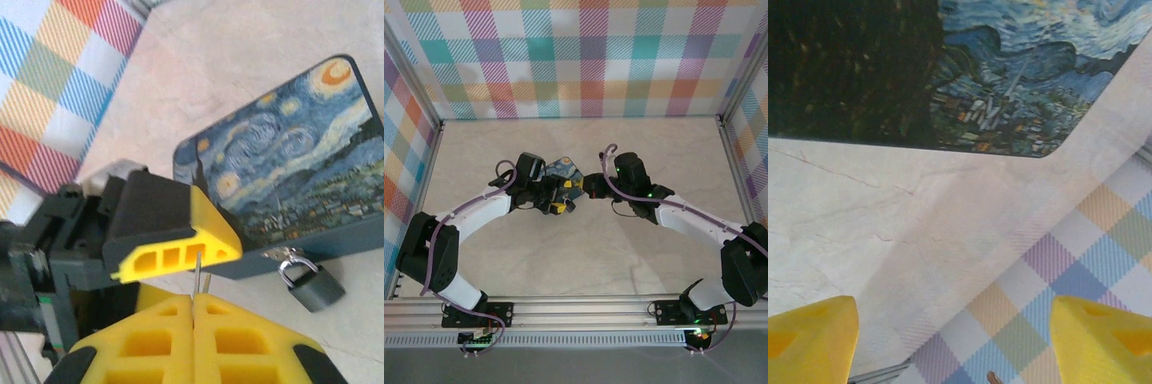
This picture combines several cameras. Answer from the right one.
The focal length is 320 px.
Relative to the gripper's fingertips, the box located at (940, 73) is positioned 0.3 centimeters left, 6.5 centimeters up and 1.4 centimeters forward.
